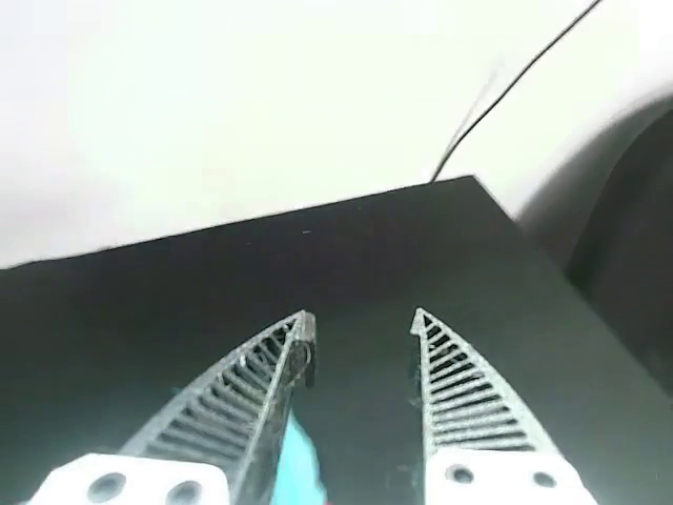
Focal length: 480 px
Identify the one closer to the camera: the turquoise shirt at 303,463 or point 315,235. The turquoise shirt at 303,463.
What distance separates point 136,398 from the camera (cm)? 30.0 cm.
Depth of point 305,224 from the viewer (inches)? 16.2 in.
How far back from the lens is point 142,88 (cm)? 27.4 cm.
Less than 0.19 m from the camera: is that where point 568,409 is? Nope.
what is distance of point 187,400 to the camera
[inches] 3.7 in.
